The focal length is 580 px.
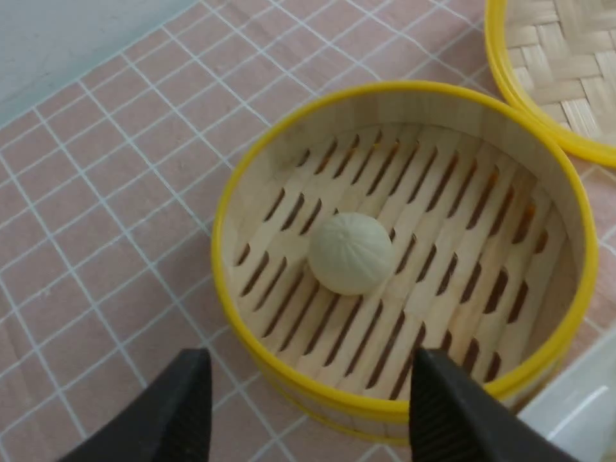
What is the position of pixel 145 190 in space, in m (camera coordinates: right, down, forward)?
(-0.133, -0.034, 0.472)

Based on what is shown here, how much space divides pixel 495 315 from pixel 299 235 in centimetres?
13.3

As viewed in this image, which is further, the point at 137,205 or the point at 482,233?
the point at 137,205

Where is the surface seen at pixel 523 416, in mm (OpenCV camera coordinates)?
(118, 102, 324)

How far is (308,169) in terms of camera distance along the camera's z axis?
418 mm

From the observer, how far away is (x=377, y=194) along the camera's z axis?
40.4 cm

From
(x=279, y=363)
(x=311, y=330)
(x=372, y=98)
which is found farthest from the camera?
(x=372, y=98)

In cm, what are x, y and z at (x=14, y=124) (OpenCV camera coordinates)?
(-27.4, -9.9, 53.5)

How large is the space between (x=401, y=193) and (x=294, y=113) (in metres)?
0.092

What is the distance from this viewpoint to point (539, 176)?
0.374m

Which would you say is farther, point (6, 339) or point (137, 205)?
point (137, 205)

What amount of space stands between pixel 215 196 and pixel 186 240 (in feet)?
0.143

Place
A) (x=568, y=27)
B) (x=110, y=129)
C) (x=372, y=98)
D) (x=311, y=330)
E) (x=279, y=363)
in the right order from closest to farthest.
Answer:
(x=279, y=363) → (x=311, y=330) → (x=372, y=98) → (x=568, y=27) → (x=110, y=129)

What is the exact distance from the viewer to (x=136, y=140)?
19.76 inches

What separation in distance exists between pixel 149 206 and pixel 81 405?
16.0cm

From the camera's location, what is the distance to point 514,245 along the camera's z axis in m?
0.369

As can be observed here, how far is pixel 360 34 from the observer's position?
1.731 feet

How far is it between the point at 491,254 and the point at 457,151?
8.2 centimetres

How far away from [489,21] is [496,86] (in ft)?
0.162

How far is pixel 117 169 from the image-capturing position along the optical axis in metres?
0.489

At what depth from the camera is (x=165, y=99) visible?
523 mm

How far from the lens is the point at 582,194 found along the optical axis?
13.39 inches

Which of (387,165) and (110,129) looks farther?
(110,129)
